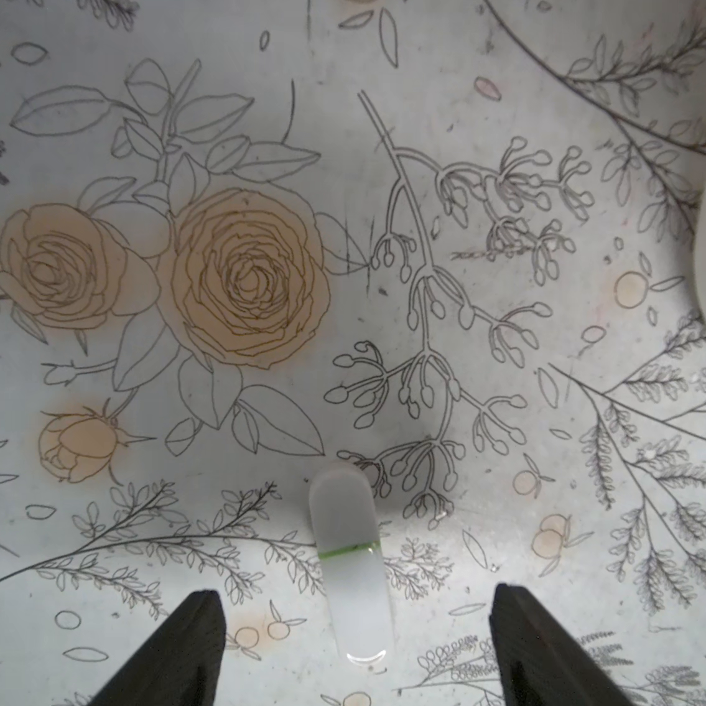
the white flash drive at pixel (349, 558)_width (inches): 0.7
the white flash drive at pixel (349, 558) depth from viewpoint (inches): 4.4
